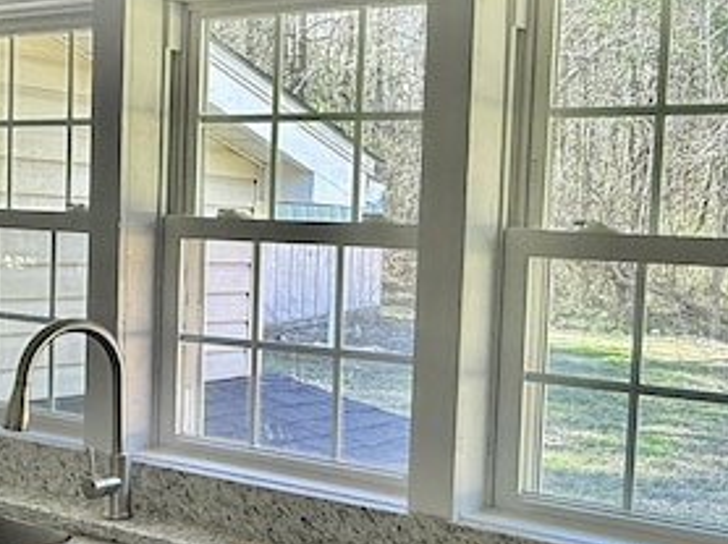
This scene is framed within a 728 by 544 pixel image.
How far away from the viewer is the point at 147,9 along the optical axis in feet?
8.43

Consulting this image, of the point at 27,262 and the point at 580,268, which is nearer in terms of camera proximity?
the point at 580,268

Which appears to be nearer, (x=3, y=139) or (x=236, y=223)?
(x=236, y=223)

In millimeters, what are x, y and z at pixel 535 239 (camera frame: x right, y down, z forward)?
(288, -54, 2125)

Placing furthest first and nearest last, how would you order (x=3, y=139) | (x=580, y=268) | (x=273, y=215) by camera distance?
(x=3, y=139) → (x=273, y=215) → (x=580, y=268)

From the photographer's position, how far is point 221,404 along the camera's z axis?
102 inches

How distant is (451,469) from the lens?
6.87 feet

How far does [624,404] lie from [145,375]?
1.05 metres

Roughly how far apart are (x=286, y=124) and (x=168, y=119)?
0.99ft

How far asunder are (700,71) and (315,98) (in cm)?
76

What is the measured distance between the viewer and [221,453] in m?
2.53

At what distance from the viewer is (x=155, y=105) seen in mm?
2612

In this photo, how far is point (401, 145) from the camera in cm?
232

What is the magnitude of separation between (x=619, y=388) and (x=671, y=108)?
45cm

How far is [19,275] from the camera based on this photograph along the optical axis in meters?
2.93

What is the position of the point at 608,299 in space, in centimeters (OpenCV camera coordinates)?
(40, 5, 208)

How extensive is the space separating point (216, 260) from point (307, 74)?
43 centimetres

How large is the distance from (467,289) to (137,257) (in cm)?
82

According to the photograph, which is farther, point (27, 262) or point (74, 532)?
point (27, 262)

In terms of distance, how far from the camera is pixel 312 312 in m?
2.45

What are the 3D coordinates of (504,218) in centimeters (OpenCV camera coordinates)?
(24, -9, 216)

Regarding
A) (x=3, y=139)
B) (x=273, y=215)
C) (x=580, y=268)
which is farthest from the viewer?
(x=3, y=139)

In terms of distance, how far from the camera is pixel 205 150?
8.58ft
